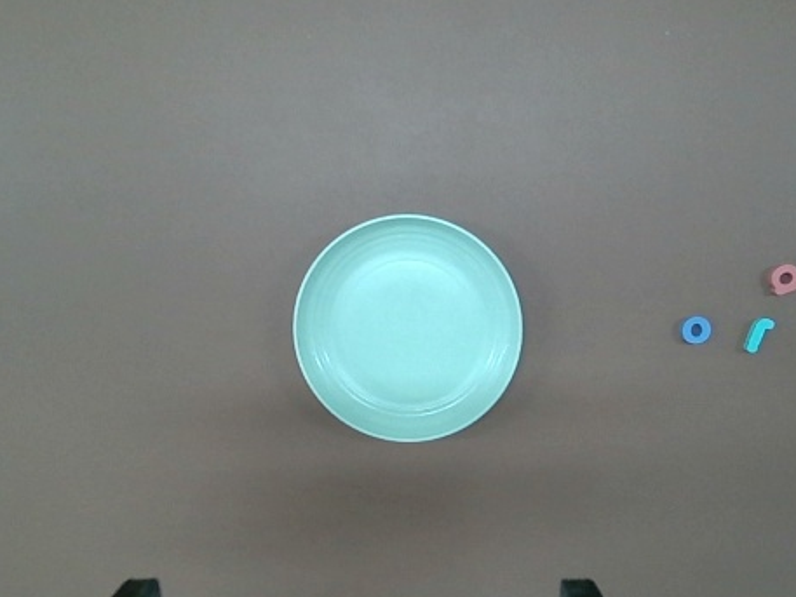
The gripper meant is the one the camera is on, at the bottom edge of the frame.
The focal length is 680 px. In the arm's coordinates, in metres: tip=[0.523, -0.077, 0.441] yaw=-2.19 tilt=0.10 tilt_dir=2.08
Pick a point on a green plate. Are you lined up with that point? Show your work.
Green plate: at (406, 321)
Where the gripper would land: (415, 320)
Gap right in the picture ≈ -0.008 m
Gap up in the picture ≈ -0.001 m
Picture right, in the arm's axes = (cos(yaw), sin(yaw)) = (cos(-2.19), sin(-2.19)) = (-0.580, -0.814)
Picture up, in the arm's axes = (-sin(yaw), cos(yaw)) = (0.814, -0.580)
Move = gap right × picture right + gap up × picture up = -0.008 × (-0.580, -0.814) + (-0.001) × (0.814, -0.580) = (0.004, 0.007) m
New position = tip + move = (0.523, -0.077) + (0.004, 0.007) = (0.527, -0.070) m
Distance to move = √(0.004² + 0.007²) = 0.008 m
Lined up (within 0.02 m)? 0.008 < 0.02, so yes
